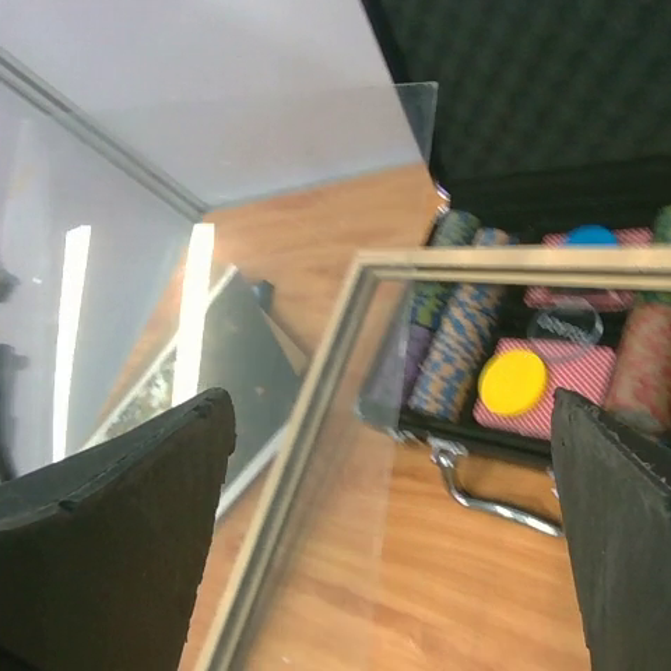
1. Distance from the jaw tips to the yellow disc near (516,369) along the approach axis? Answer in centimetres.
16.4 cm
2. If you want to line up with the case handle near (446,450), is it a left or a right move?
right
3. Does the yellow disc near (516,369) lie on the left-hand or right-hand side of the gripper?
right
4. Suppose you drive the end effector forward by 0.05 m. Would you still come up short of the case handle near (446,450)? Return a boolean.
true
